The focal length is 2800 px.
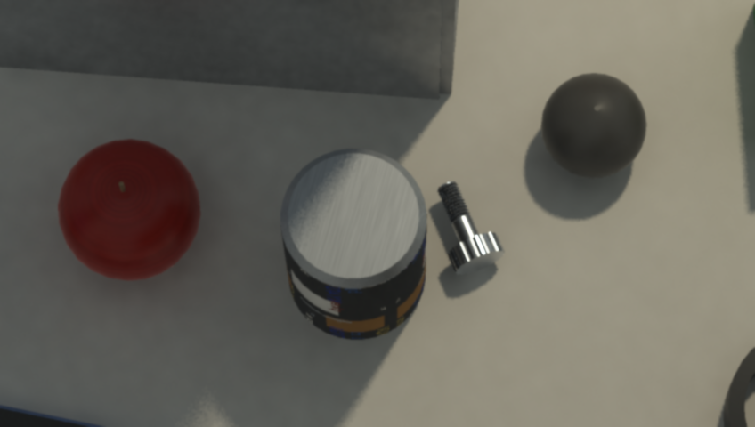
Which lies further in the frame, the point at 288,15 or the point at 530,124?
the point at 530,124

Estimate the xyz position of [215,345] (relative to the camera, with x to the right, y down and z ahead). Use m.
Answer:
(-0.087, 0.071, 1.504)

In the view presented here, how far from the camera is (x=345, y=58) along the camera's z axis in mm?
1494

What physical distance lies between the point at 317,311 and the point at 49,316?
0.497ft

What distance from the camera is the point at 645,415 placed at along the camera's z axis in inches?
58.67

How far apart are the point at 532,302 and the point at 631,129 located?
0.354ft

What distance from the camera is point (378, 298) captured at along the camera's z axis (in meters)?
1.43

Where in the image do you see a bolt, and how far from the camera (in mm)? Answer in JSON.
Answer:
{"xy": [467, 234], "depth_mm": 1500}

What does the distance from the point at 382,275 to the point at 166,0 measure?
0.596 ft

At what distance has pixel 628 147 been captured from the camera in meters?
1.49

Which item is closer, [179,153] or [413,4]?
[413,4]

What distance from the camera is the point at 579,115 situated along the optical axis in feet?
4.87

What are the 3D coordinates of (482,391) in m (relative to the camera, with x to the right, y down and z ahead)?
(0.056, 0.095, 1.495)

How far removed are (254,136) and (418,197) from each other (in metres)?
0.16

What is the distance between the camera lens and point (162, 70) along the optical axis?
1.54 meters

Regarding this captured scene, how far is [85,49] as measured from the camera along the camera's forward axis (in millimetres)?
1514

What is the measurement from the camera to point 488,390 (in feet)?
4.91
